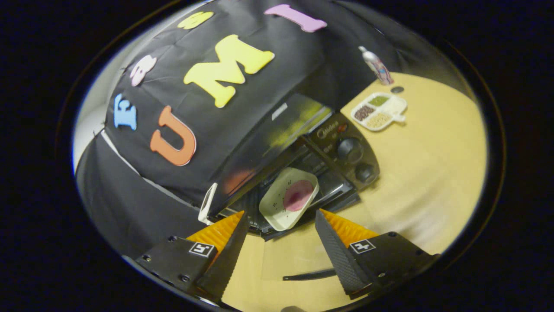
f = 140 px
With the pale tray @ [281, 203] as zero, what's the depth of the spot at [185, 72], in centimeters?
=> 9.4
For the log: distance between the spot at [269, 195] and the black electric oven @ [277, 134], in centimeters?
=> 18.9
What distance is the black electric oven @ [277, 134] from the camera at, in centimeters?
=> 23.1
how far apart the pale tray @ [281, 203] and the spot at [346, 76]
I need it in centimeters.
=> 63.2
